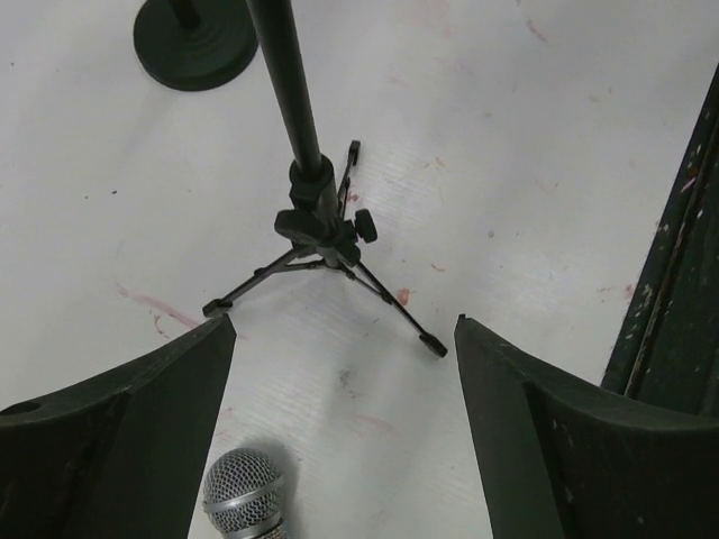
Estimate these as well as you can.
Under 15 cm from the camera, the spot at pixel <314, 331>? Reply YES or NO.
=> NO
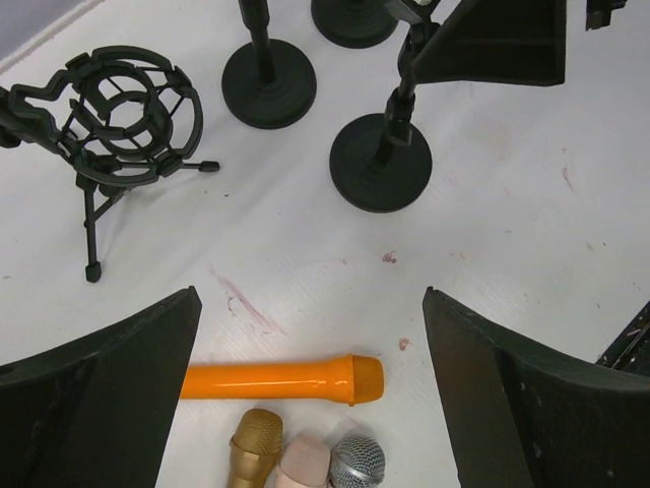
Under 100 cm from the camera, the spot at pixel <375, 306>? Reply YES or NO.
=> YES
